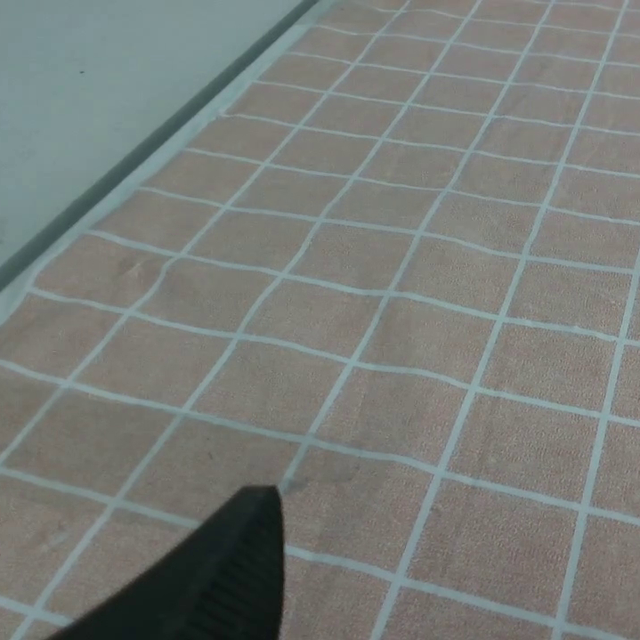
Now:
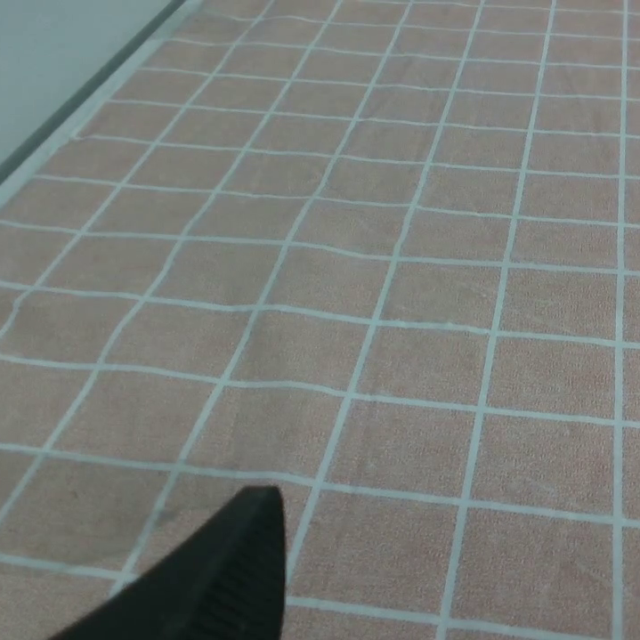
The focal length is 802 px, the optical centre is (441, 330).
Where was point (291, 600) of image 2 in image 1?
[407, 584]
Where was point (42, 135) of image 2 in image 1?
[190, 111]
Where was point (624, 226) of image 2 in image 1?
out of view
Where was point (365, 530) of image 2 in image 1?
[484, 524]
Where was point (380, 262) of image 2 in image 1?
[509, 259]
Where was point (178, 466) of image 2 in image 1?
[308, 439]
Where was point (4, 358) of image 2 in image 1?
[150, 319]
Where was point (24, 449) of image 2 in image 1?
[165, 408]
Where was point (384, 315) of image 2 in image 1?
[510, 312]
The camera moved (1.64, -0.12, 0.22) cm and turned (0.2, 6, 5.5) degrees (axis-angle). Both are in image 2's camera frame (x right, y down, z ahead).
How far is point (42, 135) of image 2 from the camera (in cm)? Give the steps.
Same point in image 1: (190, 111)
Lens distortion: small
With the camera's turn undone = (190, 111) rotated by (-0.2, -6, -5.5) degrees = (74, 135)
Disparity in x = 74 - 42 = 32 px
Pixels from centre = 74 - 441 = -367 px
Depth = (focal length · move right - pixels from centre · move ahead) / disparity = (802 · 1.64 - (-367) · 0.22) / 32 = (1315.28 - (-80.74)) / 32 = 1396.02 / 32 = 43.6 cm
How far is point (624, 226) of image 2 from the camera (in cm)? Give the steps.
Same point in image 1: out of view, so can't triangulate
Estimated depth ≈ 35.8 cm
